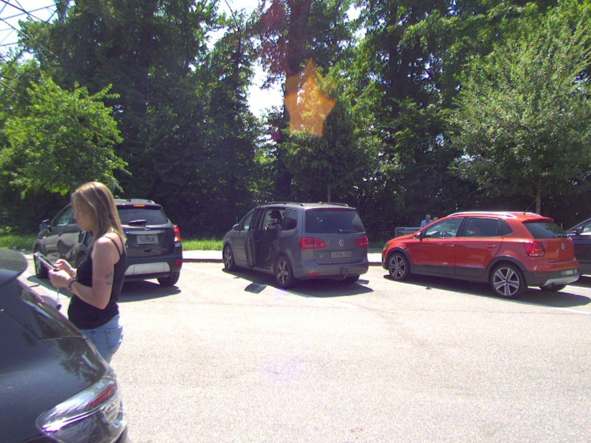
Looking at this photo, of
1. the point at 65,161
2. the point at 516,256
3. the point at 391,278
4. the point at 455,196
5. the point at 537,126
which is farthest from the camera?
the point at 455,196

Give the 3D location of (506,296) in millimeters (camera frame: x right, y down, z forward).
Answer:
(3644, 1250, 8457)

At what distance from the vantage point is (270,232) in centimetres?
1038

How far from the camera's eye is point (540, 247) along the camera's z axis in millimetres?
8291

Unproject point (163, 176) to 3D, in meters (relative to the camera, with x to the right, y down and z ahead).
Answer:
(-7.19, -2.37, 25.47)

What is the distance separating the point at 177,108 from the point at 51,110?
36.9 ft

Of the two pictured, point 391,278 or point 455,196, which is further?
point 455,196

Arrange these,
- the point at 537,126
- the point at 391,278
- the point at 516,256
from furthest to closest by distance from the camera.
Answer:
the point at 537,126 → the point at 391,278 → the point at 516,256

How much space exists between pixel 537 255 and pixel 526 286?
1.71ft

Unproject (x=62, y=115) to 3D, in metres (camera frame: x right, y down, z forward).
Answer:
(-9.05, -3.97, 17.97)

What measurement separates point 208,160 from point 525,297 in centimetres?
1998

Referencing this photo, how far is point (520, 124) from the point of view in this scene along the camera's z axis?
57.0ft

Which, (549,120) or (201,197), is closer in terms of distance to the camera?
(549,120)

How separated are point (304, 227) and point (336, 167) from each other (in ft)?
30.9

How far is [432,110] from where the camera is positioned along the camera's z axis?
1063 inches

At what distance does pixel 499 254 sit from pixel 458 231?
0.90 m

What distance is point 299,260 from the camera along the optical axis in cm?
883

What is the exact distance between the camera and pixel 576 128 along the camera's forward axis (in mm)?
15637

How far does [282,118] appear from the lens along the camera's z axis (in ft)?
95.1

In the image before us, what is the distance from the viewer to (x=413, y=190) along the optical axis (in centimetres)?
2500

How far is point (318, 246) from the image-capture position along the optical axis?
8.82m

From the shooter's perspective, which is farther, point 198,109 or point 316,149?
point 198,109

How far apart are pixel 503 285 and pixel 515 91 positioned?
453 inches
